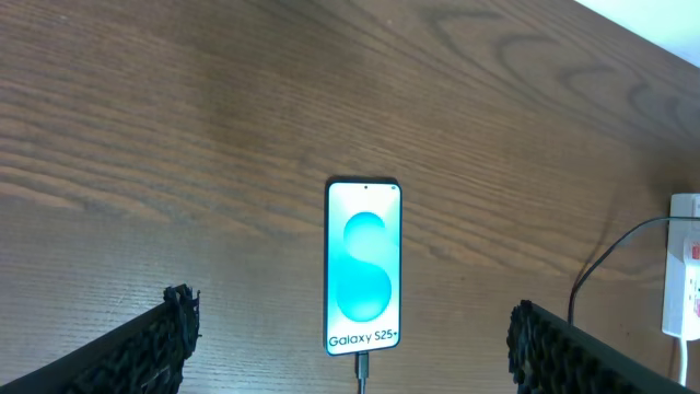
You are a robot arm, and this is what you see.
To reach where the phone sits, must the white adapter move closer to the camera or farther from the camera?
Answer:
closer
in the photo, does the white adapter have to go down or up to get to the phone?
Answer:
up
Based on the photo, is the phone narrow enough to grip with fingers that open to 4 cm? (yes/no)
Answer:
no
